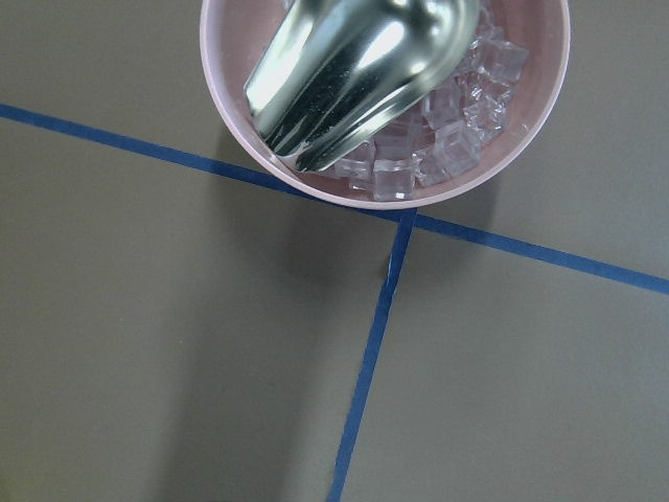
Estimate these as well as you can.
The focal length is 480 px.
How far does the spot at (50, 48) lie from the point of view of this shot (millimetres)?
367
How far does the spot at (447, 87) lie from the point of view of this shot (millimetres)?
300
How far does the spot at (197, 22) lie from the point of view of this shot (millimetres)?
365
How far does the spot at (144, 310) lie from the point of view of this shot (millimetres)?
349
How far does the spot at (272, 227) lie from the point of view of this shot (millimetres)?
350
